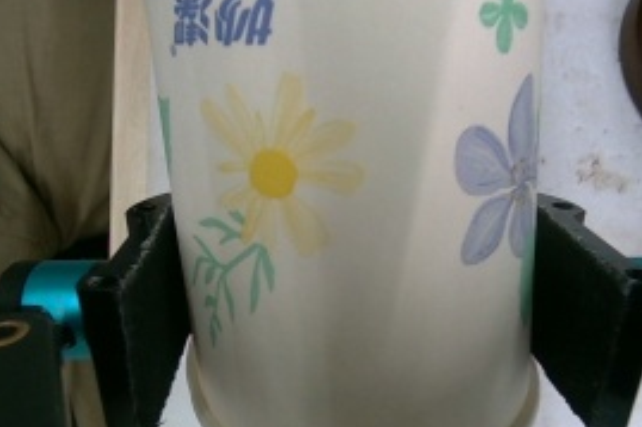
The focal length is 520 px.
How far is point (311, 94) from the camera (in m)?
0.07
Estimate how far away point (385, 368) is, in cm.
7.8
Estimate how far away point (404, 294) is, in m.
0.08
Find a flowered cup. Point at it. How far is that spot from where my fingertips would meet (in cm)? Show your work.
Where the fingertips would meet: at (348, 285), depth ≈ 11.2 cm
Flowered cup: at (347, 77), depth ≈ 6.7 cm
Ahead = object depth - fingertip depth = 6.7 - 11.2 = -4.5 cm
Right of the fingertips ≈ -0.4 cm
Down from the fingertips ≈ -3.0 cm
Total distance = √(ahead² + right² + down²) = √((-4.5)² + (-0.4)² + (-3.0)²) = 5.4 cm
